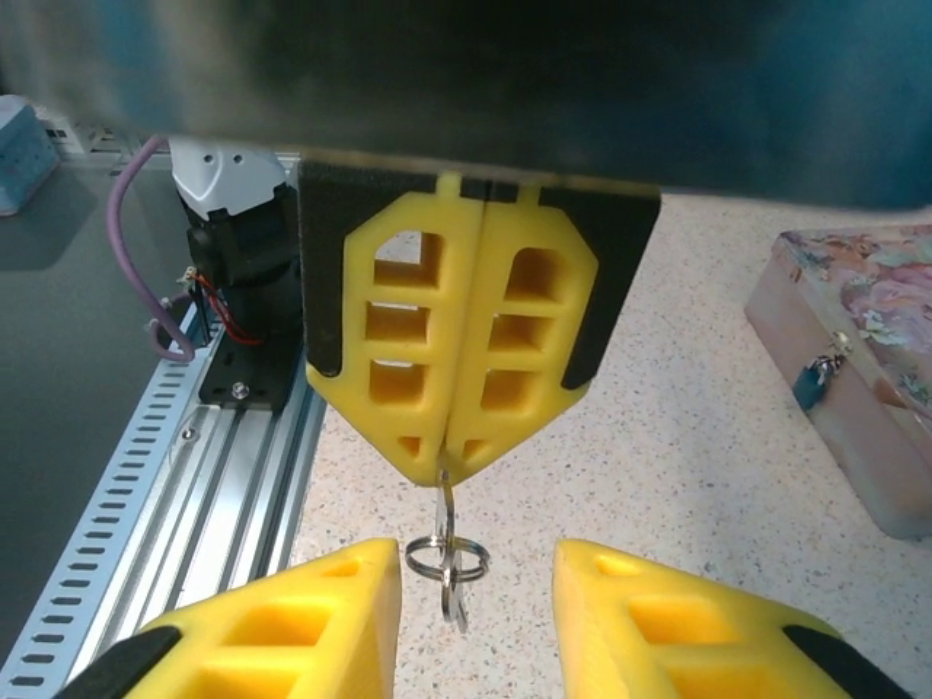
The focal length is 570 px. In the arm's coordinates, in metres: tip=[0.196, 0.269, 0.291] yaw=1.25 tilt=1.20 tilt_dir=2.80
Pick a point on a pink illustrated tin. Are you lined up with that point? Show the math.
Pink illustrated tin: pixel (875, 328)
Going straight down, the gripper lands at: (473, 598)
Gap right in the picture ≈ 0.304 m
Gap up in the picture ≈ 0.257 m
Picture right, in the arm's axes = (cos(yaw), sin(yaw)) = (cos(1.25), sin(1.25)) = (0.315, 0.949)
Picture up, in the arm's axes = (-sin(yaw), cos(yaw)) = (-0.949, 0.315)
Move = gap right × picture right + gap up × picture up = 0.304 × (0.315, 0.949) + 0.257 × (-0.949, 0.315) = (-0.148, 0.369) m
Target = tip + move = (0.196, 0.269) + (-0.148, 0.369) = (0.048, 0.638) m
Distance to move = √((-0.148)² + 0.369²) = 0.398 m
Lined up (within 0.02 m)? 0.398 ≥ 0.02, so no
